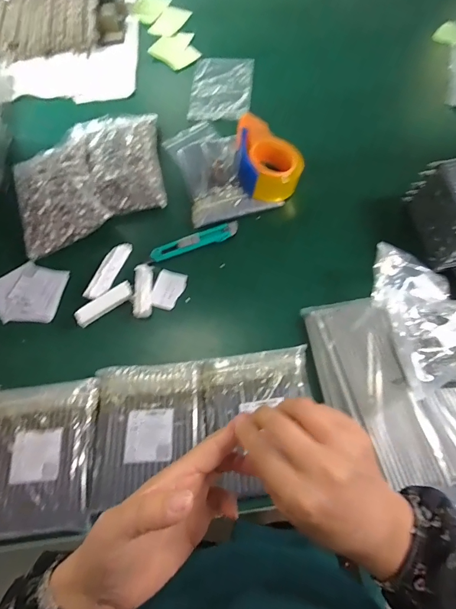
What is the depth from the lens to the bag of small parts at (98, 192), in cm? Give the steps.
Edge pixels: (18, 208), (157, 150)
Physical span parallel to the image plane ≈ 26.7 cm
Span in pixels = sqrt((157 - 18)^2 + (208 - 150)^2) = 151 px
Focal length ≈ 370 px
Distance = focal length * physical span / span in pixels = 370 * 26.7 / 151 = 65.4 cm
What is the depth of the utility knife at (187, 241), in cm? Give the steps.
Edge pixels: (149, 257), (238, 227)
Physical span parallel to the image plane ≈ 15.6 cm
Span in pixels = sqrt((238 - 149)^2 + (257 - 227)^2) = 94 px
Distance = focal length * physical span / span in pixels = 370 * 15.6 / 94 = 61.4 cm
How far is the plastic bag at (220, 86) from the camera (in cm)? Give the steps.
Edge pixels: (190, 90), (252, 90)
Physical span parallel to the image plane ≈ 12.6 cm
Span in pixels = 252 - 190 = 62 px
Distance = focal length * physical span / span in pixels = 370 * 12.6 / 62 = 75.2 cm
